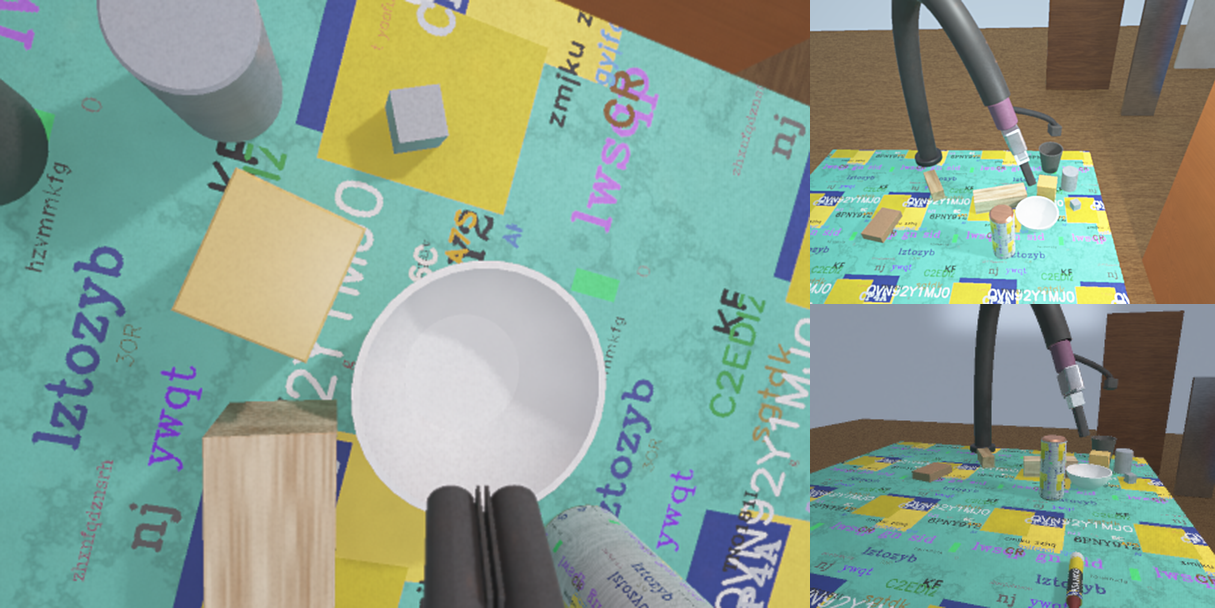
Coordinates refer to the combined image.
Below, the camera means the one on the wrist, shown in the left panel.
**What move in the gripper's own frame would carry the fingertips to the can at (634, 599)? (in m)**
right 0.065, down 0.083, forward 0.042

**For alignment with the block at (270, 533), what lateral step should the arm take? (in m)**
left 0.072

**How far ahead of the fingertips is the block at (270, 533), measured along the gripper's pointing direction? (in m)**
0.046

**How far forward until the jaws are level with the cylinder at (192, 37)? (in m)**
0.075

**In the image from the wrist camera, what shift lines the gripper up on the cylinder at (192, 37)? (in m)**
left 0.084, up 0.112

